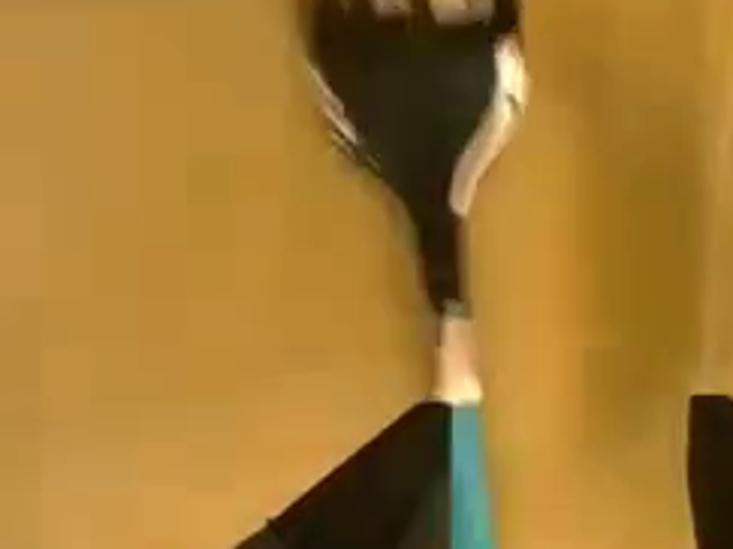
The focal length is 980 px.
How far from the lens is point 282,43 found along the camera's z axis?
11.6 cm

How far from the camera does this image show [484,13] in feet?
0.38

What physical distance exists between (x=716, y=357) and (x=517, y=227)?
0.04 metres

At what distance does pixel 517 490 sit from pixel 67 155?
79 millimetres

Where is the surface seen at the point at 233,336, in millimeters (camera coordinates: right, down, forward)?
(-17, 8, 133)

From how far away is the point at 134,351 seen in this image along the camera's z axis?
0.13 meters

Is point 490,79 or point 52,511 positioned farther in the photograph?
point 52,511

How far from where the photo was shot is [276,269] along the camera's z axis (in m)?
0.13

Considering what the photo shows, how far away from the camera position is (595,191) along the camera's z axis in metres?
0.13

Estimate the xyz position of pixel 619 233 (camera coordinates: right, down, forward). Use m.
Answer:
(0.035, -0.006, 0.132)

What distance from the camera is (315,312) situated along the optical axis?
0.432 feet

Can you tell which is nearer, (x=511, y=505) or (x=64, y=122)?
(x=64, y=122)

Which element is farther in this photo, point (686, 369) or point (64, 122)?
point (686, 369)

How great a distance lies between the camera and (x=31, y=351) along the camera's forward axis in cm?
13.2

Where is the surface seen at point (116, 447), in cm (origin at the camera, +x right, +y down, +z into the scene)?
(-3.4, 2.4, 14.0)

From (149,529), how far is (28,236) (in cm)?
4.8

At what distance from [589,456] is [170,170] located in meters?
0.07

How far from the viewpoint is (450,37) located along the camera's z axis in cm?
11.5

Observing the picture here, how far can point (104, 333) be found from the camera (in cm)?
13.2

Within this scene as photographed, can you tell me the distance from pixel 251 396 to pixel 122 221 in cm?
3.0
